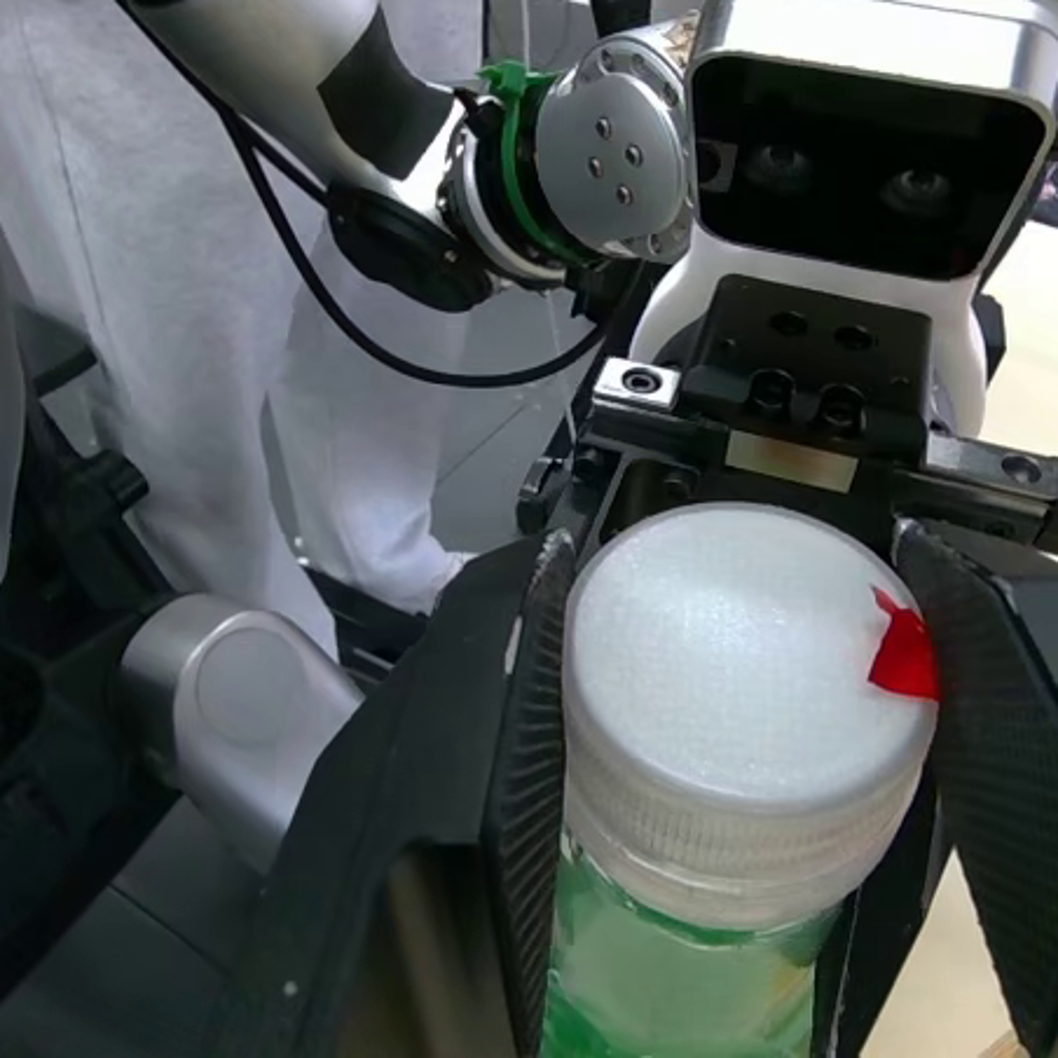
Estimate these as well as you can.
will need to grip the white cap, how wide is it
1.4 inches
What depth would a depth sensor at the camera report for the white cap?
3.2 inches
